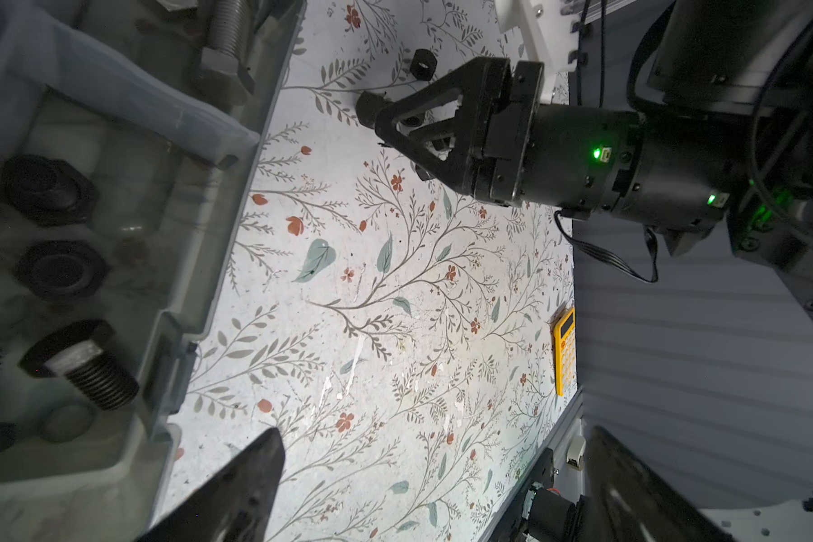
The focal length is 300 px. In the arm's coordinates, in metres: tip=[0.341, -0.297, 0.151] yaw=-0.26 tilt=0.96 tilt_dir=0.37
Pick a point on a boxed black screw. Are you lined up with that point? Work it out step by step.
Boxed black screw: at (85, 366)
Spot straight below the gripper: (260, 368)
Error right in the image ~ -0.070 m
Error up in the image ~ 0.019 m
Image right, in the arm's axes = (cos(yaw), sin(yaw)) = (cos(-0.26), sin(-0.26)) = (0.966, -0.257)
Image up, in the arm's axes = (-sin(yaw), cos(yaw)) = (0.257, 0.966)
Move = error right * image right + error up * image up = -0.070 * (0.966, -0.257) + 0.019 * (0.257, 0.966) = (-0.063, 0.036) m
New position = tip + move = (0.341, -0.297) + (-0.063, 0.036) = (0.278, -0.261) m
Distance to move = sqrt((-0.063)**2 + 0.036**2) = 0.073 m
Lined up (within 0.02 m)? 0.073 >= 0.02, so no
